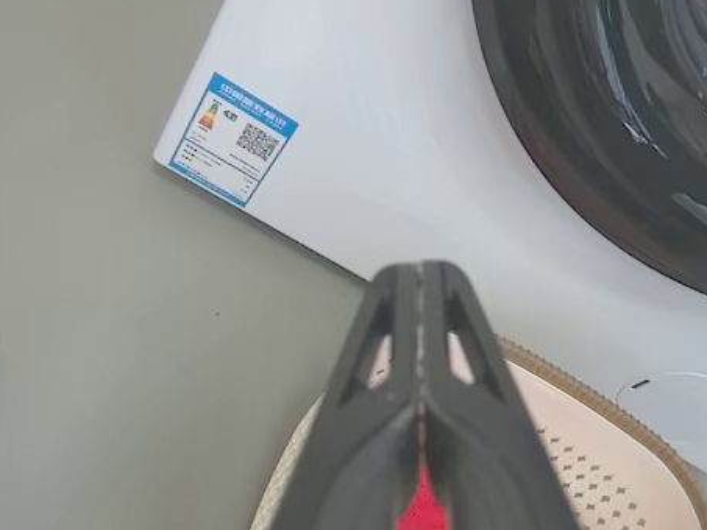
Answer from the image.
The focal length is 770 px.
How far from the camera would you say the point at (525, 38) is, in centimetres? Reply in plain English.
The estimated depth of the point at (525, 38) from the camera is 39.3 cm.

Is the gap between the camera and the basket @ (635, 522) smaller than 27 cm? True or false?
false

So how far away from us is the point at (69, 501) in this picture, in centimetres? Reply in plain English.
The point at (69, 501) sits 47.5 cm from the camera.

